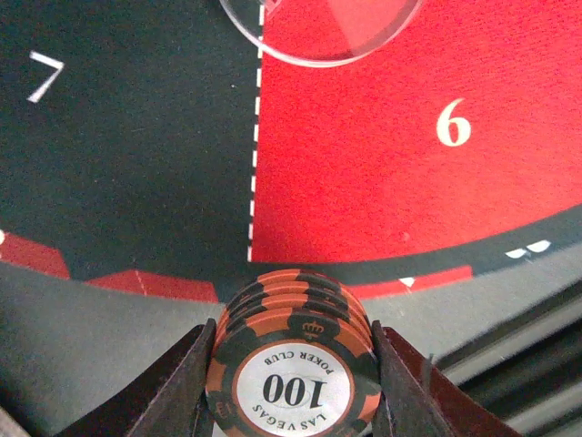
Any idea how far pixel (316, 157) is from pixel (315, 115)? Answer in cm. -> 1.2
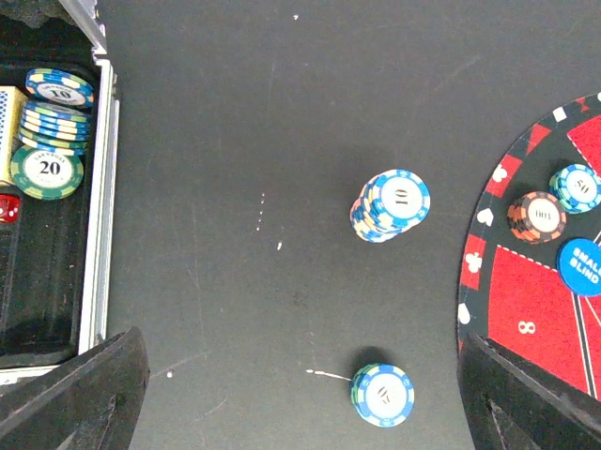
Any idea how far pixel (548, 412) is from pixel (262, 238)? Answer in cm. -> 22.5
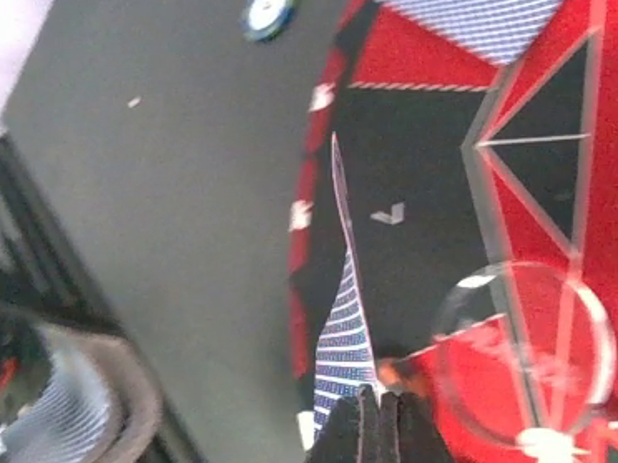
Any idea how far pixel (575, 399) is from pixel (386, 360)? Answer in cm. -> 7.4
